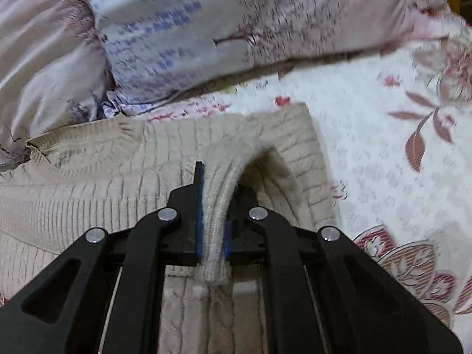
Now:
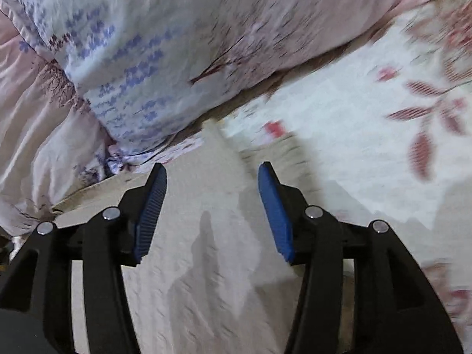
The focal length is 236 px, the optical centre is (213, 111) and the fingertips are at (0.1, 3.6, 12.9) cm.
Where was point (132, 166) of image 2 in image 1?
[126, 115]
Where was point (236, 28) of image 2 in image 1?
[272, 4]
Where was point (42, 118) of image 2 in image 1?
[50, 44]
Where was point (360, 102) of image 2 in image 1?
[365, 97]
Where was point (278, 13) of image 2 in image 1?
[311, 3]
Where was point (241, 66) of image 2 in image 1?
[264, 40]
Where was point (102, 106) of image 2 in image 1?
[118, 44]
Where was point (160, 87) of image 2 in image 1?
[185, 39]
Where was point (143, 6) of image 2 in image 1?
out of view
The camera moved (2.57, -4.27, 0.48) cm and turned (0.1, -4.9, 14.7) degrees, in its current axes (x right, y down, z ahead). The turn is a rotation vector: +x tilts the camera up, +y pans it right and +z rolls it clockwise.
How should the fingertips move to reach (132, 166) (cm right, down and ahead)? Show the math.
In image 1: (126, 115)
Lens distortion: too large to triangulate
Estimated depth ≈ 27.7 cm
Right of the camera ≈ -10.2 cm
Down from the camera ≈ 7.0 cm
Offset = (right, down, depth) − fingertips = (-10.2, 7.0, 27.7) − (0.1, 3.6, 12.9) = (-10.3, 3.4, 14.8) cm
Between the fingers? no
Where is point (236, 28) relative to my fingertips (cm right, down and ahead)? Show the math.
In image 1: (272, 4)
Lens distortion: too large to triangulate
Estimated depth ≈ 19.2 cm
Right of the camera ≈ 2.0 cm
Down from the camera ≈ -7.0 cm
Offset = (right, down, depth) − fingertips = (2.0, -7.0, 19.2) − (0.1, 3.6, 12.9) = (1.9, -10.6, 6.3) cm
Between the fingers? no
